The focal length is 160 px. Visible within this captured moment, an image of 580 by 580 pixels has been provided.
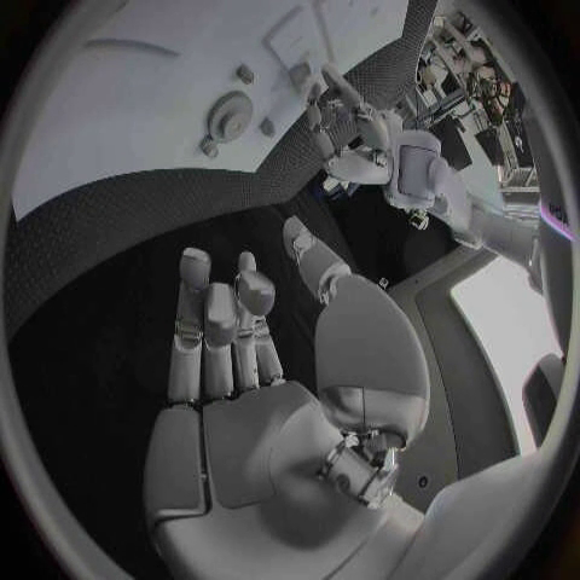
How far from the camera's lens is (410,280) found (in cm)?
217.7

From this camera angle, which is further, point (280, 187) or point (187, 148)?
point (280, 187)

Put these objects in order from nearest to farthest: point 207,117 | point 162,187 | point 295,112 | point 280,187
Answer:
point 207,117
point 162,187
point 295,112
point 280,187

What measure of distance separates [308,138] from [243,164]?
0.622ft

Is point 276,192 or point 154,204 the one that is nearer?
point 154,204

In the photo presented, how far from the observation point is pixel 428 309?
1664 millimetres

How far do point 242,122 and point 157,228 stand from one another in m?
0.206

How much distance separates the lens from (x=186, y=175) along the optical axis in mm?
195

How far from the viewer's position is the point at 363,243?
253.7 centimetres

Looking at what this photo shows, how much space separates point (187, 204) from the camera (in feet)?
0.826

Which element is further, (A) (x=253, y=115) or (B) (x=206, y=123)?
(A) (x=253, y=115)

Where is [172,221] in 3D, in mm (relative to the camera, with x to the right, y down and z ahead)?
(-212, -102, 252)

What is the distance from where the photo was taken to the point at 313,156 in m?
0.461

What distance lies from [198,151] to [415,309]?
8.430ft

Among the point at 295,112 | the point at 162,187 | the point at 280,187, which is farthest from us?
the point at 280,187

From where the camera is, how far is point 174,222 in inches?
10.31

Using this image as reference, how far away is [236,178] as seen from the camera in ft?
0.987

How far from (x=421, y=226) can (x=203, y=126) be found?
2.795 meters

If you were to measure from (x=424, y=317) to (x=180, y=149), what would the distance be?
2507 mm

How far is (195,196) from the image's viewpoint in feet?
0.820

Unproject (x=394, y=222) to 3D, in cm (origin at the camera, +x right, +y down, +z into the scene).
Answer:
(177.2, -86.8, 221.7)

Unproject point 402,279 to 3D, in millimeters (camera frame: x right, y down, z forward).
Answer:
(1922, -129, 2257)

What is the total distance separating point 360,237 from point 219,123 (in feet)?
9.213
